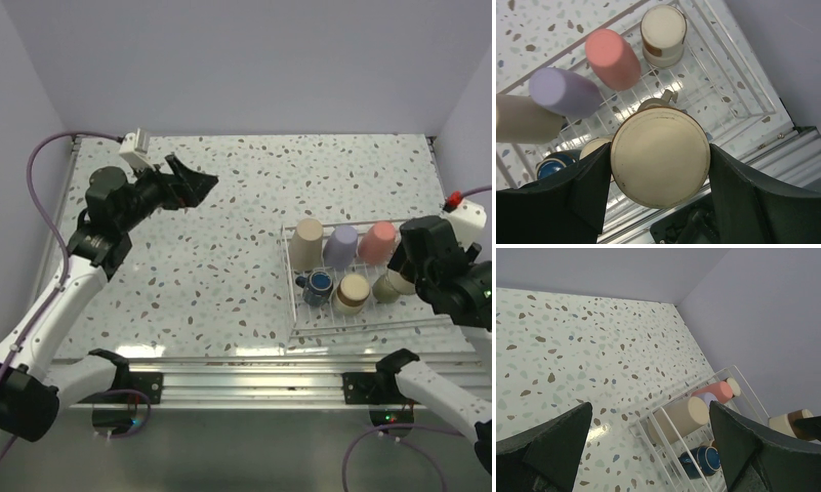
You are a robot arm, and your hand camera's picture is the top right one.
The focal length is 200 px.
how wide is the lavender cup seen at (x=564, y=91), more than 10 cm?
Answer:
No
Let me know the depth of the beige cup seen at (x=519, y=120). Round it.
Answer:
It's 27 cm away.
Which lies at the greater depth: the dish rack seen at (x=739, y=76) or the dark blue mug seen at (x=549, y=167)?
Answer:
It would be the dish rack.
